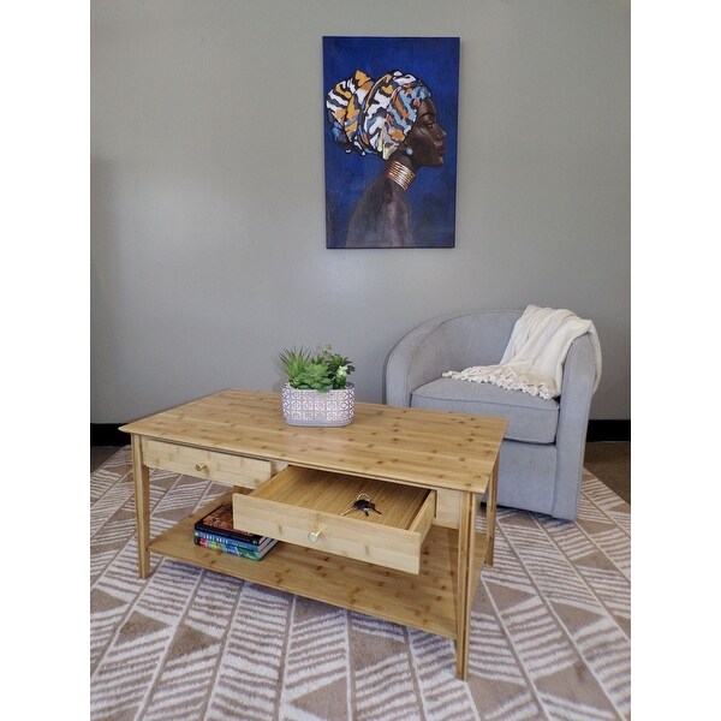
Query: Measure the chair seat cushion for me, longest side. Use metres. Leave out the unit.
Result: 0.50
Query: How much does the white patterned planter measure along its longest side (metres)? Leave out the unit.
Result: 0.21
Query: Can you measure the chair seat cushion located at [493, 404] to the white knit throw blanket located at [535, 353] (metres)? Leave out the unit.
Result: 0.41
